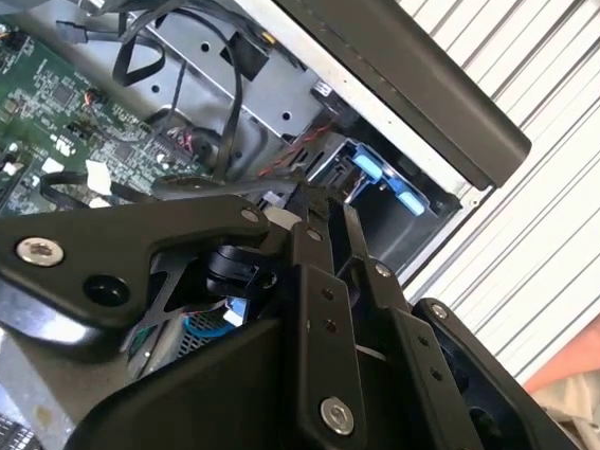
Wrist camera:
[request] Is the surface at 540,22 or is the surface at 340,114 the farther one from the camera?
A) the surface at 340,114 B) the surface at 540,22
[reply] B)
[request] Depth reading at the surface at 293,447?
A) 60 mm B) 35 mm
[reply] A)
[request] I'd like to know the distance between the surface at 206,358 and the surface at 340,114.
A) 173 mm B) 346 mm C) 43 mm D) 86 mm
[reply] A)
[request] Of the two, the surface at 581,266 and the surface at 206,358, which is closest to the camera?
A) the surface at 206,358 B) the surface at 581,266
[reply] A)
[request] Straight-line distance, the surface at 540,22 to the surface at 371,393?
A) 580 mm B) 385 mm C) 255 mm D) 876 mm
[reply] B)
